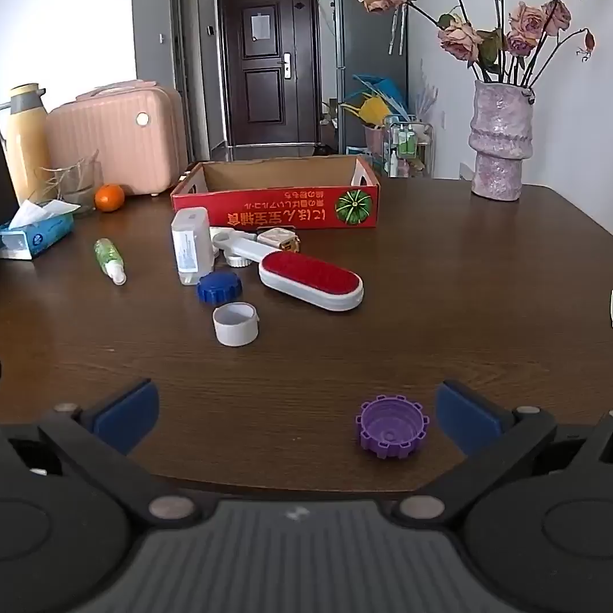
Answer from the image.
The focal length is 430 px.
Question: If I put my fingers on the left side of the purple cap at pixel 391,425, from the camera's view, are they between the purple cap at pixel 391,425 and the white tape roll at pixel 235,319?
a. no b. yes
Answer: b

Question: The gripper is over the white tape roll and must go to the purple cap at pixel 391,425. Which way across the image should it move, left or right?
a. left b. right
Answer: b

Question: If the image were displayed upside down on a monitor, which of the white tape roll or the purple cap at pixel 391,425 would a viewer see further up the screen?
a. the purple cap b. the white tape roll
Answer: a

